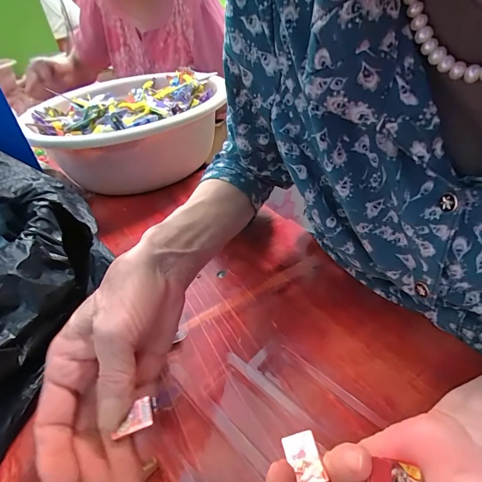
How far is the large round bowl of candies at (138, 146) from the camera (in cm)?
56.4
